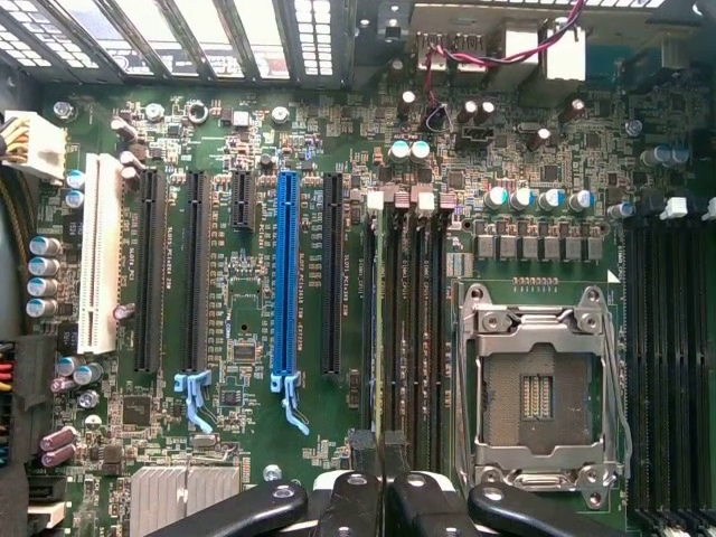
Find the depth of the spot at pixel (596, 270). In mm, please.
209 mm
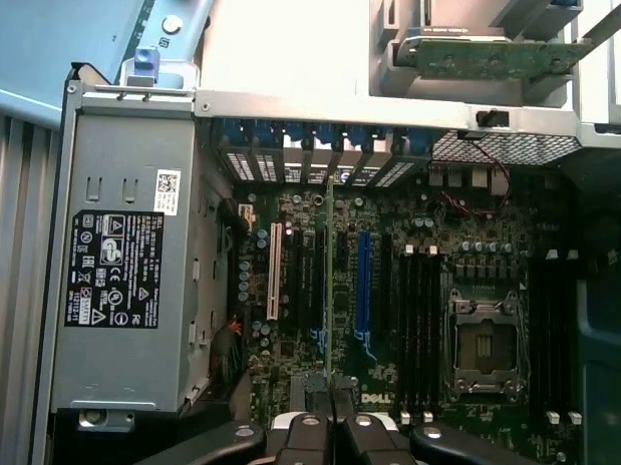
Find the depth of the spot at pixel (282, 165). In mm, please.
307 mm
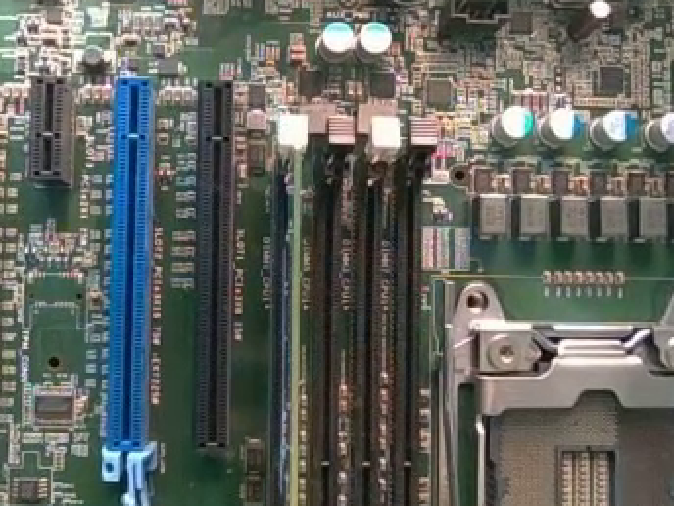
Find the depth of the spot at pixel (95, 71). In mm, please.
193 mm
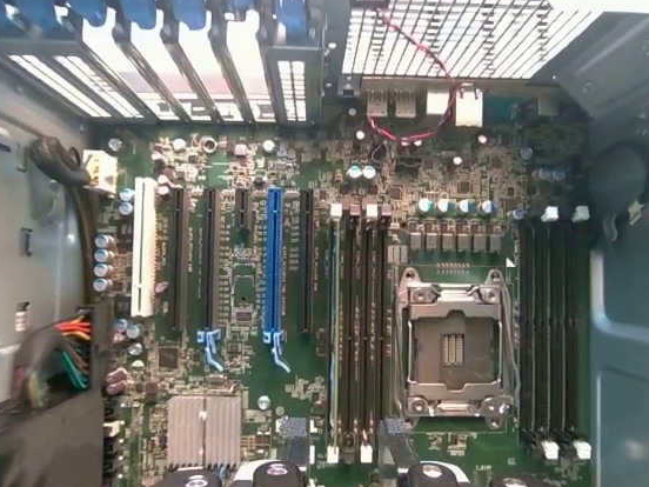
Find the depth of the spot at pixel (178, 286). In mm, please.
288 mm
